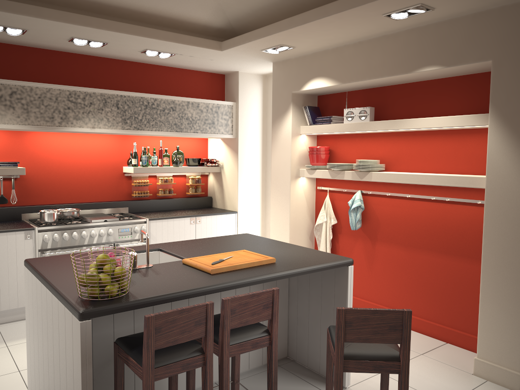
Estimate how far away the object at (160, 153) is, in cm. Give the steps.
Edges: (160, 140), (159, 166)
Actual span ≈ 36.8 cm
Span in the image = √((160 - 159)² + (166 - 140)²) = 26 px
Focal length ≈ 450 px
Depth = focal length × actual span / span in the image = 450 × 36.8 / 26 = 636.9 cm
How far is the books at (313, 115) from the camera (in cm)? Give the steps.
Edges: (308, 105), (314, 124)
Actual span ≈ 24.3 cm
Span in the image = √((314 - 308)² + (124 - 105)²) = 20 px
Depth = focal length × actual span / span in the image = 450 × 24.3 / 20 = 546.8 cm
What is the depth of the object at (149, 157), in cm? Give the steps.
Edges: (148, 146), (150, 166)
Actual span ≈ 28.1 cm
Span in the image = √((150 - 148)² + (166 - 146)²) = 20 px
Depth = focal length × actual span / span in the image = 450 × 28.1 / 20 = 632.2 cm
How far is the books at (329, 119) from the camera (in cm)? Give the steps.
Edges: (316, 118), (343, 119)
Actual span ≈ 32.8 cm
Span in the image = √((343 - 316)² + (119 - 118)²) = 27 px
Depth = focal length × actual span / span in the image = 450 × 32.8 / 27 = 546.7 cm
